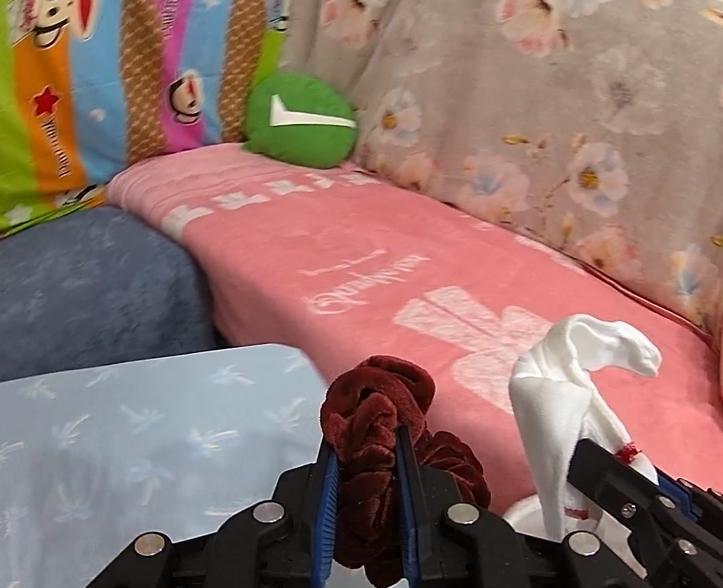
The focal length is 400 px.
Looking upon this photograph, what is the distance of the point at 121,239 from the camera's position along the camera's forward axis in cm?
70.2

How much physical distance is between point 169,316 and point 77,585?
0.542 m

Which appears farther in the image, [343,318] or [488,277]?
[488,277]

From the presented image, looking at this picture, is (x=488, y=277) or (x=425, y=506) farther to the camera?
(x=488, y=277)

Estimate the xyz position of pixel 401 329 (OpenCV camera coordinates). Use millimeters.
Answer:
(54, 47, 526)

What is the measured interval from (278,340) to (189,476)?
27.8 cm

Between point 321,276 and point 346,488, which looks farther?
point 321,276

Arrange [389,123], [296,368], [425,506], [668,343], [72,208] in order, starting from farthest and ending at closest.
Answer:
[389,123] > [72,208] > [668,343] > [296,368] > [425,506]

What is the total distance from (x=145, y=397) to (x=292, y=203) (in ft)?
1.800

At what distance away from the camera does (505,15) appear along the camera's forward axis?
0.753 metres

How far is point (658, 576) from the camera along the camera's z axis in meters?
0.058

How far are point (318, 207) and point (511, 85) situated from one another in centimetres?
56.5

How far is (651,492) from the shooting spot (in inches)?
3.47

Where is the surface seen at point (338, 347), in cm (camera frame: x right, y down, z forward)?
(-3.0, 6.9, 50.7)

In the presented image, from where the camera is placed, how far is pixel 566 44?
2.300 feet

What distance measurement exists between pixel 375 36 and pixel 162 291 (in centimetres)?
90.6

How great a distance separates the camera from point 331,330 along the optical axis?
0.516m

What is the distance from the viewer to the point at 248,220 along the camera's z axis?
72.3 centimetres

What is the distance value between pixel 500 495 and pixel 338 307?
0.326 meters

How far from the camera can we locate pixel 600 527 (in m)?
0.111

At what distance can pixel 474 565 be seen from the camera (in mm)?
59

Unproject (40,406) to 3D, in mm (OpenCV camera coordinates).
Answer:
(-376, 116, 332)

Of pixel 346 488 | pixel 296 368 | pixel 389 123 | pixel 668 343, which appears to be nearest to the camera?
pixel 346 488
